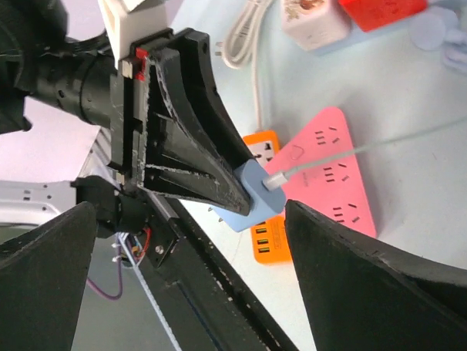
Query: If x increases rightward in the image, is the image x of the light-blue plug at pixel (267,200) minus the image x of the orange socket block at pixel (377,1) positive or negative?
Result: Negative
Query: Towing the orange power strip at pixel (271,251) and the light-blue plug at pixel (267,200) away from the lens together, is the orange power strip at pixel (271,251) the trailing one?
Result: No
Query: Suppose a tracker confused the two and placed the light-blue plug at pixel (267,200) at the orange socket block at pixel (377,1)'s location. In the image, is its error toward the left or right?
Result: Right
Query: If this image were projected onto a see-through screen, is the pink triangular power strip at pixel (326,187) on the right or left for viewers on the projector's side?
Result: Right
